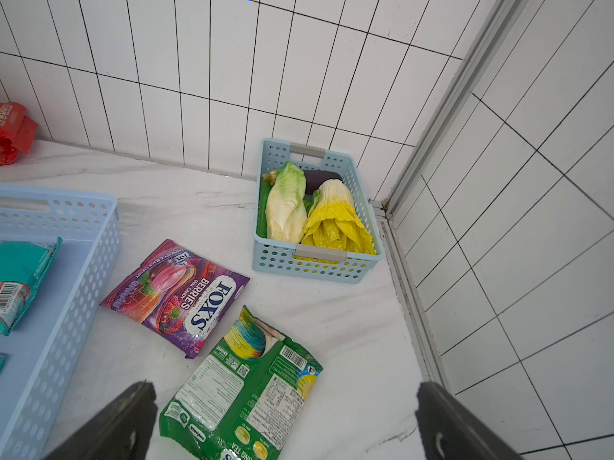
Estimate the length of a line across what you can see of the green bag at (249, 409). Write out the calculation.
Actual size ≈ 12.7 cm
Edges: (197, 369), (287, 438)
Apparent size = √((287 - 197)² + (438 - 369)²) = 113 px
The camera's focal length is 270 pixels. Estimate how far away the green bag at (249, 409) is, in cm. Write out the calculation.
Depth = focal length × actual size / apparent size = 270 × 12.7 / 113 = 30.3 cm
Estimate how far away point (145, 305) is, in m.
0.360
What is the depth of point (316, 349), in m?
0.395
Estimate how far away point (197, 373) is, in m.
0.325
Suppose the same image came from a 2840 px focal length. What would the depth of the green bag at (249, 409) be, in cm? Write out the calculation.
Depth = focal length × actual size / apparent size = 2840 × 12.7 / 113 = 319.2 cm
